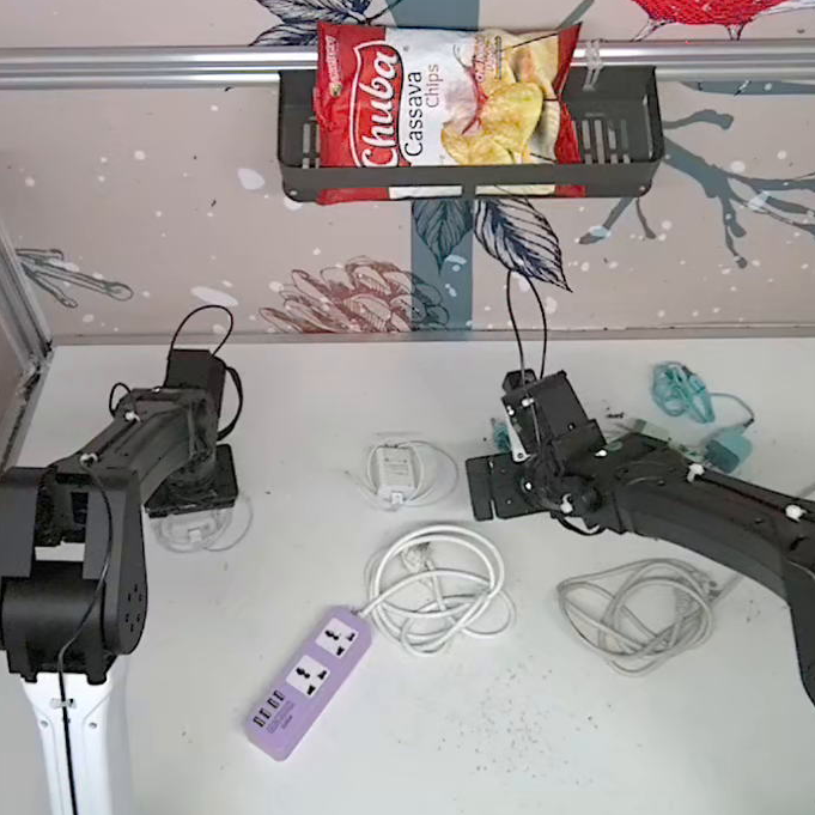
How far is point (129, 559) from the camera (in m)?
0.59
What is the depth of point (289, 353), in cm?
127.2
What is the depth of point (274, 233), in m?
1.18
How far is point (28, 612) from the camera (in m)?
0.58
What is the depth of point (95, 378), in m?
1.23
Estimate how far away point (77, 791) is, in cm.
61.3
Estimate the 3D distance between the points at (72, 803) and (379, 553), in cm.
44.5
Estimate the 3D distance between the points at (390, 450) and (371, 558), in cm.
14.9
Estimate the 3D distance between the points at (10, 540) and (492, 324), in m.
0.84
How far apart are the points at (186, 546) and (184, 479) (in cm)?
15.7
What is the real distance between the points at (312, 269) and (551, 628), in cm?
58.6
